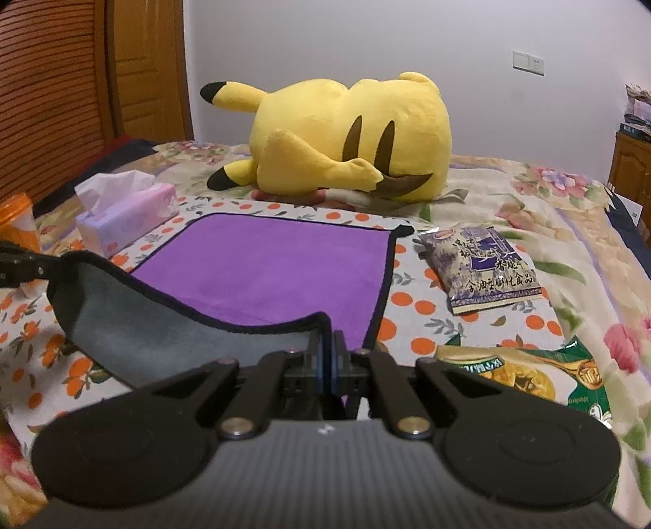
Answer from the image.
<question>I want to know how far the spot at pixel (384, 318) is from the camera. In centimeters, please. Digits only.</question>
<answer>26.2</answer>
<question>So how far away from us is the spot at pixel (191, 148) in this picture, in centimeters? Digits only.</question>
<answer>86.8</answer>
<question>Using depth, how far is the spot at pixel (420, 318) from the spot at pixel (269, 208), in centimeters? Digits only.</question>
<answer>30.8</answer>
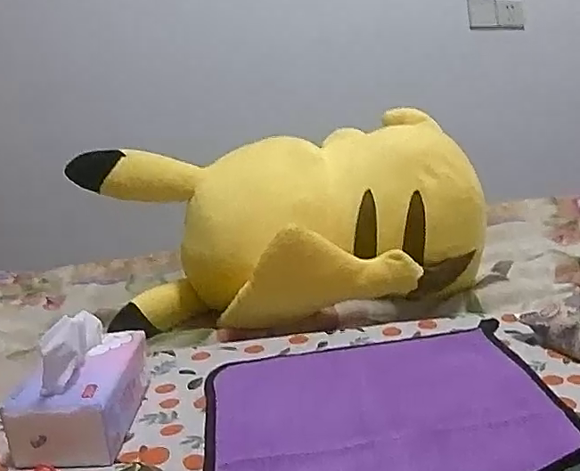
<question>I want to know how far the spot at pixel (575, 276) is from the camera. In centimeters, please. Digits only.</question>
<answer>87.7</answer>
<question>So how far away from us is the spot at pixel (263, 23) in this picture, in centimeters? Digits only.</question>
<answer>180.0</answer>
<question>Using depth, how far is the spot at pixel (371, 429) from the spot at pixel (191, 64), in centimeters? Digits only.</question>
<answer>148.8</answer>
